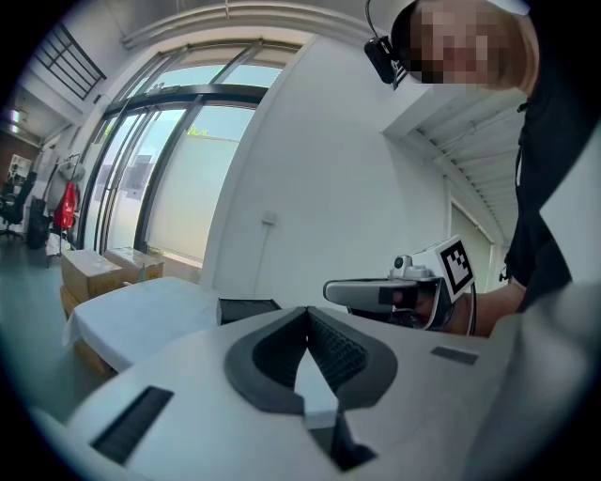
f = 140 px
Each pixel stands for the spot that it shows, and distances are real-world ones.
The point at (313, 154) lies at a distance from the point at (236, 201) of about 67.8 centimetres.
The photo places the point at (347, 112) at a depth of 107.1 centimetres.
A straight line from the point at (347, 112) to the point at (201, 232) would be 183.3 centimetres long.
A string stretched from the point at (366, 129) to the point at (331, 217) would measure 99.7 centimetres.
